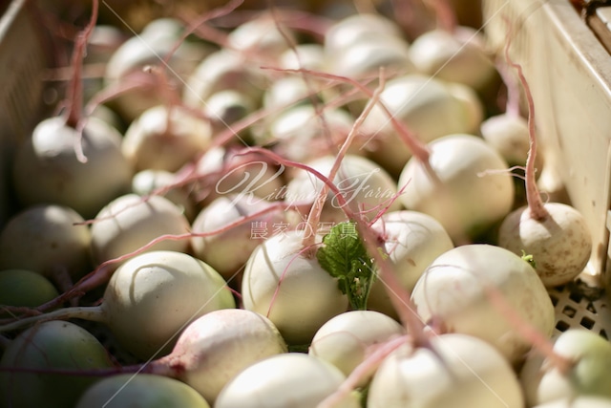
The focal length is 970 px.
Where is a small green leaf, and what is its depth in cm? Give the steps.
Position in the image: (347, 263)
Edge pixels: (334, 225), (364, 309)
Span in the image = √((364 − 334)² + (309 − 225)²) = 89 px
Physical span ≈ 6.0 cm
Depth = focal length × physical span / span in the image = 970 × 6.0 / 89 = 65.4 cm
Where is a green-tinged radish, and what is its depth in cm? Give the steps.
Position in the image: (546, 222)
Edge pixels: (508, 46), (559, 283)
Span in the image = √((559 − 508)² + (283 − 46)²) = 242 px
Physical span ≈ 17.0 cm
Depth = focal length × physical span / span in the image = 970 × 17.0 / 242 = 68.1 cm
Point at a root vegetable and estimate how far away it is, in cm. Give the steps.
Position in the image: (474, 293)
Edge pixels: (421, 276), (555, 320)
Span in the image = √((555 − 421)² + (320 − 276)²) = 141 px
Physical span ≈ 8.7 cm
Depth = focal length × physical span / span in the image = 970 × 8.7 / 141 = 59.9 cm
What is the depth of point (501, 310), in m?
0.573
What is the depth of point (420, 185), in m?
0.722
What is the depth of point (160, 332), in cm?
64.9
